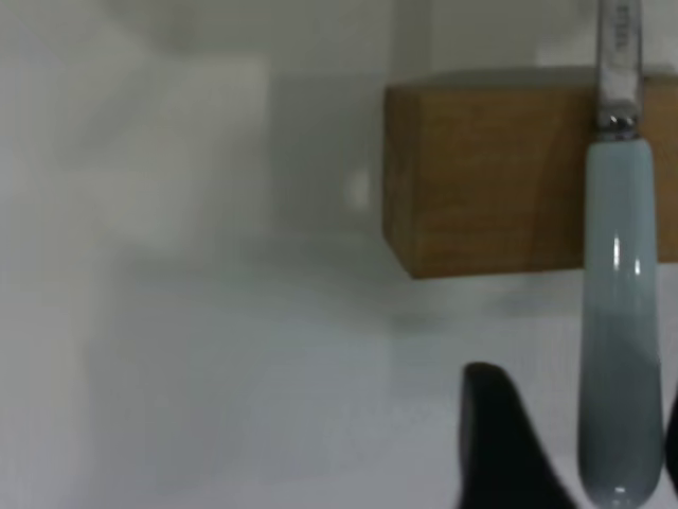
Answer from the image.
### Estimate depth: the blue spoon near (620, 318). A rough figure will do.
4in.

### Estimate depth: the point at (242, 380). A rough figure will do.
6in.

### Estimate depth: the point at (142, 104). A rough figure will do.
5in.

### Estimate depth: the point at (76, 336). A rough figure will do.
6in.

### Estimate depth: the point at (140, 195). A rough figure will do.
5in.

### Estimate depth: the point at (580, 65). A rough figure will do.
6in.

